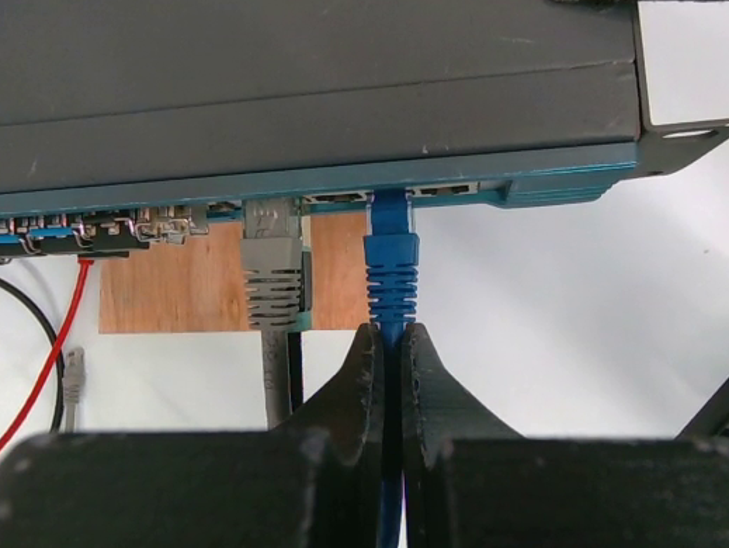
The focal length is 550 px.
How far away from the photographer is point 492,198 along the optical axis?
146 millimetres

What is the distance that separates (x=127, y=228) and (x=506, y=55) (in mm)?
97

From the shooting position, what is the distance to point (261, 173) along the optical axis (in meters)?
0.12

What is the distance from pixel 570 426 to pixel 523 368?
55 mm

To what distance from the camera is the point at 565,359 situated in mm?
403

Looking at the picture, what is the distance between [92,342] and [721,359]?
1.616ft

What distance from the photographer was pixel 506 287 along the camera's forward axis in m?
0.41

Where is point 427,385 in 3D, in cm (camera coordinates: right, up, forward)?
(1.1, -2.0, 9.7)

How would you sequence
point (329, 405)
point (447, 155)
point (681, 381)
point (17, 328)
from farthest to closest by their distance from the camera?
1. point (17, 328)
2. point (681, 381)
3. point (447, 155)
4. point (329, 405)

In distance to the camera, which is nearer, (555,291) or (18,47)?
(18,47)

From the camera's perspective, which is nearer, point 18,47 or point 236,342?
point 18,47

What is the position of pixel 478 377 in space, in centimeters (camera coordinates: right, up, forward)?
(8.6, -7.8, 41.2)

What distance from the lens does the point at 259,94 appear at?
0.392 feet

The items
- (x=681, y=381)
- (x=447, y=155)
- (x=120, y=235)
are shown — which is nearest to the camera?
(x=447, y=155)

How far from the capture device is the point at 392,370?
4.13 inches

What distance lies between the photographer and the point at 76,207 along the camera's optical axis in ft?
0.42

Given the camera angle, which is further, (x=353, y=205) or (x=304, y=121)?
(x=353, y=205)

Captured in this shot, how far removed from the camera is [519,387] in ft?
1.33

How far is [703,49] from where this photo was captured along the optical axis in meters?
0.40

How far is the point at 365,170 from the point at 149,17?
6.1cm

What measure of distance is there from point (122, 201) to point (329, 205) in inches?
2.04

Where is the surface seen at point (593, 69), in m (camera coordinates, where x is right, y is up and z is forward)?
(0.046, 0.041, 0.106)

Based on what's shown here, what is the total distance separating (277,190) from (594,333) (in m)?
0.35
